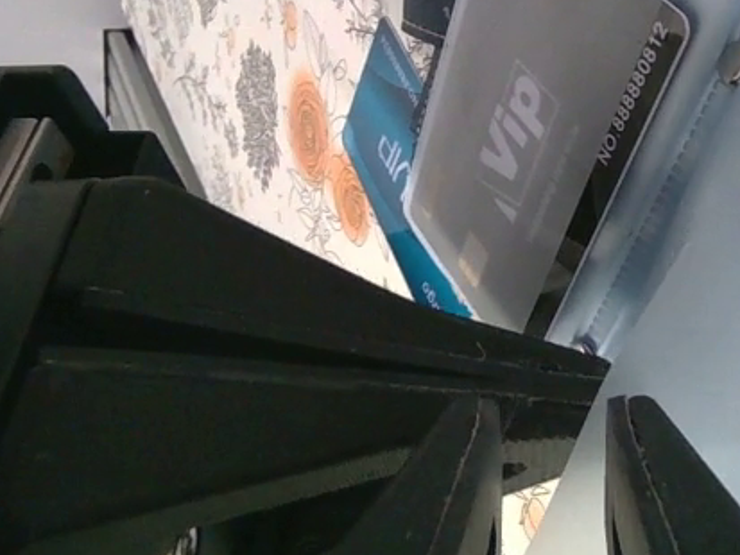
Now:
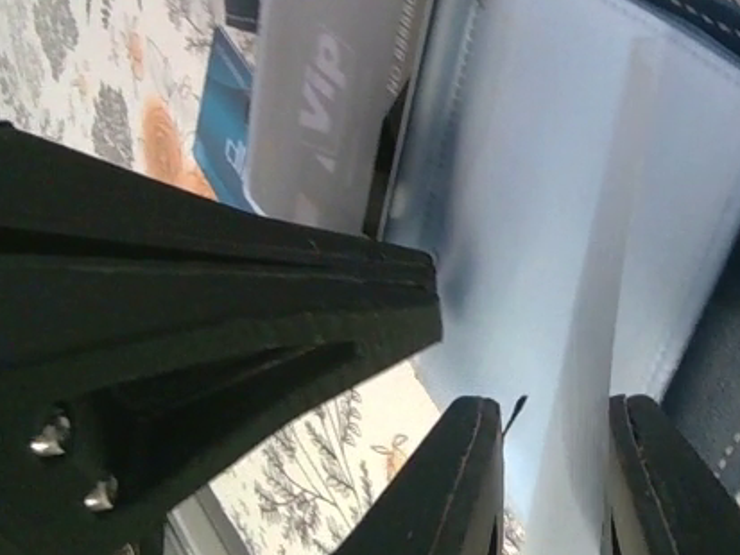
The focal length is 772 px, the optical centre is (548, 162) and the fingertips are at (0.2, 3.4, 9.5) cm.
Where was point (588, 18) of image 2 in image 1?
out of view
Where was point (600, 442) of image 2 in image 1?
out of view
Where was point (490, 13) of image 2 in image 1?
out of view
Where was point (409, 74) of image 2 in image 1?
[628, 145]
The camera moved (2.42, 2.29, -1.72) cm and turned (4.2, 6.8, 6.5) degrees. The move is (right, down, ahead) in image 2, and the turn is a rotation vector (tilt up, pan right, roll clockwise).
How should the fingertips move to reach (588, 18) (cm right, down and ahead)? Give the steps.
Match in image 1: out of view, so can't triangulate
Depth ≈ 11.5 cm
Right of the camera = (x − centre x) × depth / focal length = (588 − 548) × 11.5 / 772 = 0.6 cm
Down from the camera = (y − centre y) × depth / focal length = (18 − 162) × 11.5 / 772 = -2.1 cm
From the fingertips = (right, down, depth) − fingertips = (0.6, -2.1, 11.5) − (0.2, 3.4, 9.5) = (0.4, -5.5, 2.0) cm
Would the fingertips close on that exact spot? no
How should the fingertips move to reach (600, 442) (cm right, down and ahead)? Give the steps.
Match in image 1: out of view, so can't triangulate
Depth ≈ 11.3 cm
Right of the camera = (x − centre x) × depth / focal length = (600 − 548) × 11.3 / 772 = 0.8 cm
Down from the camera = (y − centre y) × depth / focal length = (442 − 162) × 11.3 / 772 = 4.1 cm
From the fingertips = (right, down, depth) − fingertips = (0.8, 4.1, 11.3) − (0.2, 3.4, 9.5) = (0.6, 0.7, 1.8) cm
Would the fingertips close on that exact spot? maybe
